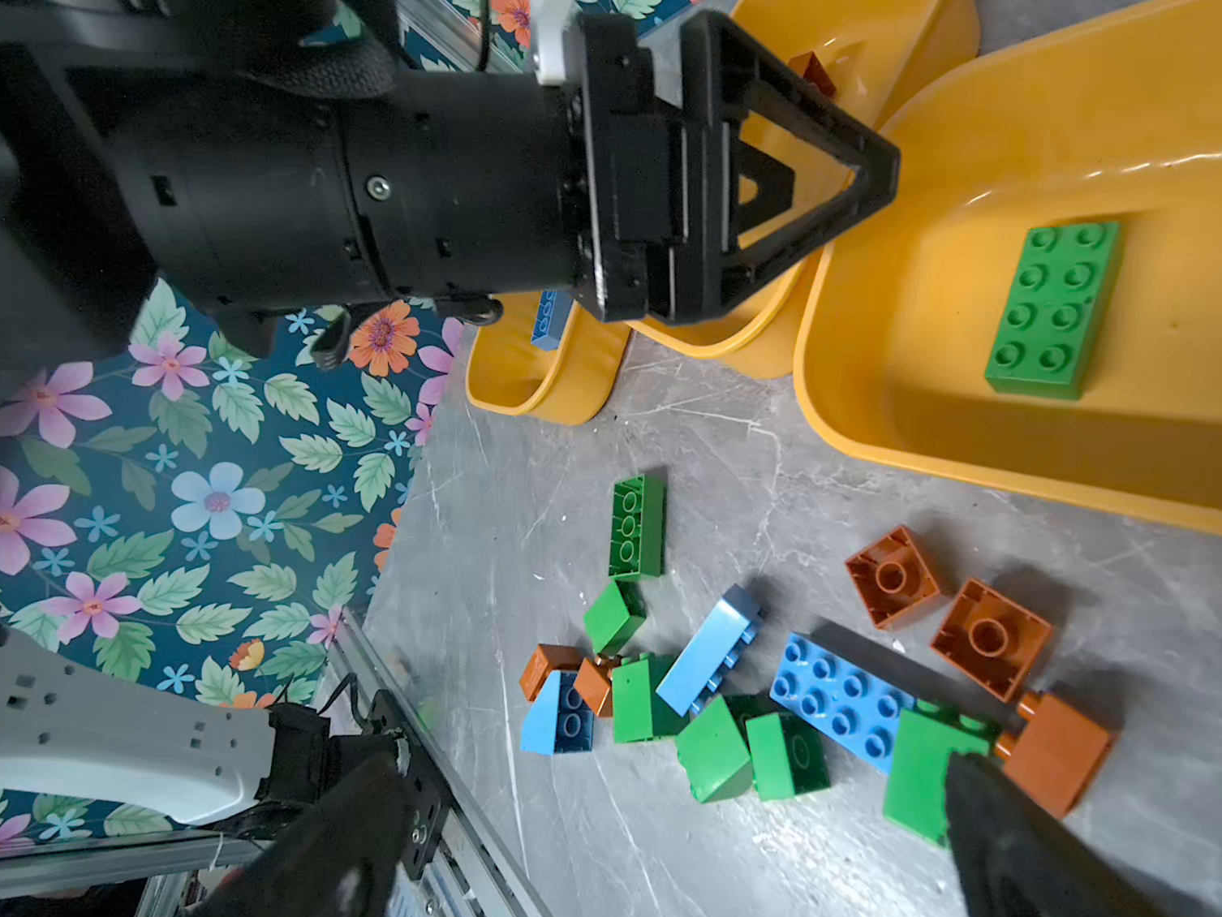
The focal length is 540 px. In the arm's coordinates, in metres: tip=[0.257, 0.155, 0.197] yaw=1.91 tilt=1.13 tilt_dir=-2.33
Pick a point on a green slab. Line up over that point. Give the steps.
Green slab: at (643, 715)
Going straight down, the gripper lands at: (985, 767)
Error right in the picture ~ -0.159 m
Error up in the picture ~ 0.024 m
Picture right, in the arm's axes = (cos(yaw), sin(yaw)) = (cos(1.91), sin(1.91)) = (-0.333, 0.943)
Picture up, in the arm's axes = (-sin(yaw), cos(yaw)) = (-0.943, -0.333)
Move = error right * picture right + error up * picture up = -0.159 * (-0.333, 0.943) + 0.024 * (-0.943, -0.333) = (0.030, -0.158) m
New position = tip + move = (0.257, 0.155) + (0.030, -0.158) = (0.287, -0.003) m
Length of the move = sqrt(0.030**2 + (-0.158)**2) = 0.161 m
Lined up before moving (within 0.02 m)? 0.161 >= 0.02, so no
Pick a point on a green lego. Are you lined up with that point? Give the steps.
Green lego: at (1064, 275)
Going straight down, the gripper lands at: (985, 767)
Error right in the picture ~ 0.080 m
Error up in the picture ~ 0.164 m
Picture right, in the arm's axes = (cos(yaw), sin(yaw)) = (cos(1.91), sin(1.91)) = (-0.333, 0.943)
Picture up, in the arm's axes = (-sin(yaw), cos(yaw)) = (-0.943, -0.333)
Move = error right * picture right + error up * picture up = 0.080 * (-0.333, 0.943) + 0.164 * (-0.943, -0.333) = (-0.181, 0.021) m
New position = tip + move = (0.257, 0.155) + (-0.181, 0.021) = (0.076, 0.176) m
Length of the move = sqrt((-0.181)**2 + 0.021**2) = 0.182 m
Lined up (within 0.02 m)? 0.182 >= 0.02, so no
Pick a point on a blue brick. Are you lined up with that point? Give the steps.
Blue brick: at (821, 687)
Going straight down, the gripper lands at: (985, 767)
Error right in the picture ~ -0.055 m
Error up in the picture ~ 0.031 m
Picture right, in the arm's axes = (cos(yaw), sin(yaw)) = (cos(1.91), sin(1.91)) = (-0.333, 0.943)
Picture up, in the arm's axes = (-sin(yaw), cos(yaw)) = (-0.943, -0.333)
Move = error right * picture right + error up * picture up = -0.055 * (-0.333, 0.943) + 0.031 * (-0.943, -0.333) = (-0.011, -0.062) m
New position = tip + move = (0.257, 0.155) + (-0.011, -0.062) = (0.246, 0.093) m
Length of the move = sqrt((-0.011)**2 + (-0.062)**2) = 0.063 m
Lined up (within 0.02 m)? 0.063 >= 0.02, so no
